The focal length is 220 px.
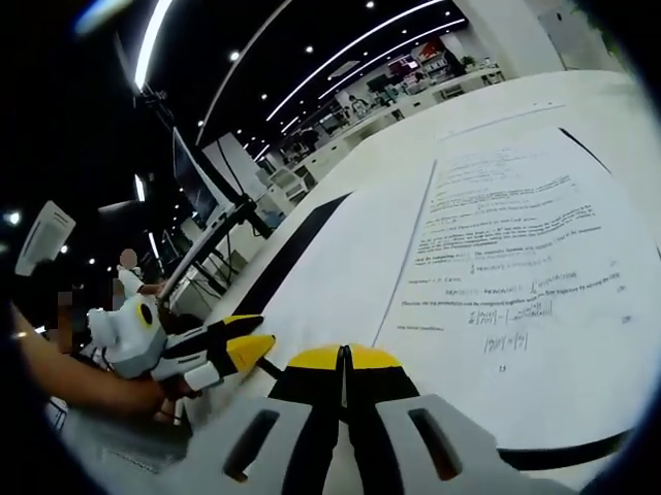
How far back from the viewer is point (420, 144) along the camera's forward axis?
375mm

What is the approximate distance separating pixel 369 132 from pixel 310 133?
215.3 centimetres

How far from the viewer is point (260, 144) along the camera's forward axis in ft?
16.434

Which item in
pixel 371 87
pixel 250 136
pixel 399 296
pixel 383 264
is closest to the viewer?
pixel 399 296

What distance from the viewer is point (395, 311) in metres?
0.126

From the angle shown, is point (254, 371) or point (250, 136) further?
point (250, 136)

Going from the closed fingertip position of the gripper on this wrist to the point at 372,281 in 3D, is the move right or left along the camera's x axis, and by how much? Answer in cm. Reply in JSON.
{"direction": "right", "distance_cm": 2.1}

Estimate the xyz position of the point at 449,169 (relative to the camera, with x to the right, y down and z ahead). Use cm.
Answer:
(12.5, -9.5, 21.1)

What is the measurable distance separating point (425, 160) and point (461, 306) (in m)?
0.278

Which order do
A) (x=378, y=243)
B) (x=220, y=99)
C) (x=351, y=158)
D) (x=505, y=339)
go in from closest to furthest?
(x=505, y=339), (x=378, y=243), (x=351, y=158), (x=220, y=99)

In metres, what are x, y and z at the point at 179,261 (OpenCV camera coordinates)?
(-0.519, 0.027, 0.571)

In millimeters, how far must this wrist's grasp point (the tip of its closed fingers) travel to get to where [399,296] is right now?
49

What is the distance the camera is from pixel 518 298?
0.251ft

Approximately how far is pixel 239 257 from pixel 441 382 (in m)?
1.985

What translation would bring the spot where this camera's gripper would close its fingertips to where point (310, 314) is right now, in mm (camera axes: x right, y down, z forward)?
(-29, -9, 59)

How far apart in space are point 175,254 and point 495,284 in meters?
1.511

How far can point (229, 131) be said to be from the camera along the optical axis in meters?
4.127

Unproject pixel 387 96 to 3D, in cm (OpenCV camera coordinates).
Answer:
(119.2, -384.4, 423.8)

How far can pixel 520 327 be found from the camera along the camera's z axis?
0.220 feet

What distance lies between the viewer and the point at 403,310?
0.402 ft

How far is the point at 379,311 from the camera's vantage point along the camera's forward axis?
5.30 inches

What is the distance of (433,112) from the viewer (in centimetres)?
58.8

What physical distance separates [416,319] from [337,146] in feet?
8.541

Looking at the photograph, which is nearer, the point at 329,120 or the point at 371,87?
the point at 371,87

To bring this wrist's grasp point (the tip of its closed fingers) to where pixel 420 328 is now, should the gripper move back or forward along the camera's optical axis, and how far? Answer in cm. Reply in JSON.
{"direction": "back", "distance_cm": 2.0}

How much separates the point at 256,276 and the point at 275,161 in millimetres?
5629

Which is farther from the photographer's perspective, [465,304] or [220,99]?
[220,99]
